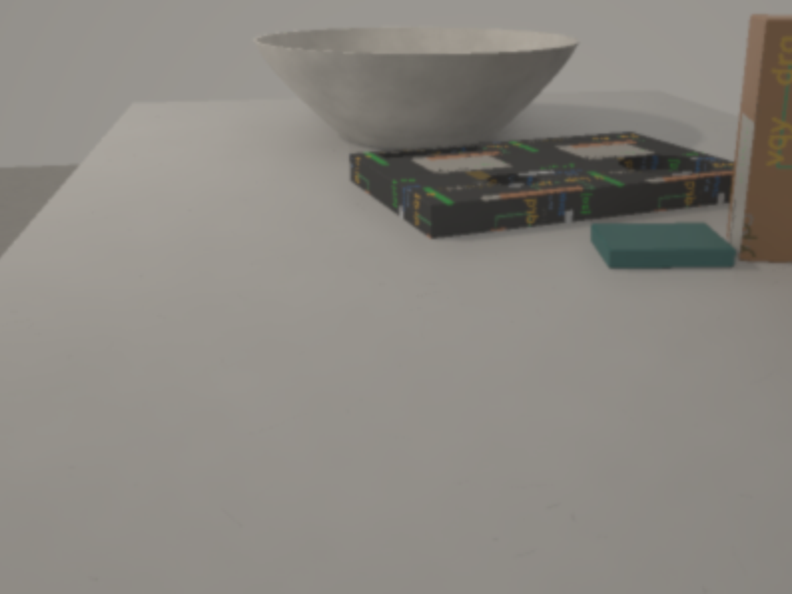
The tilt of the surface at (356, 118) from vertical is 45 degrees.
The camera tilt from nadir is 69 degrees.
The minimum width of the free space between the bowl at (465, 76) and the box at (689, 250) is 7 inches.
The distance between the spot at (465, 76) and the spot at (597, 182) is 6 inches.
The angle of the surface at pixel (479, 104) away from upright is 43 degrees.
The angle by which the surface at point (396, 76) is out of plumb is 35 degrees.
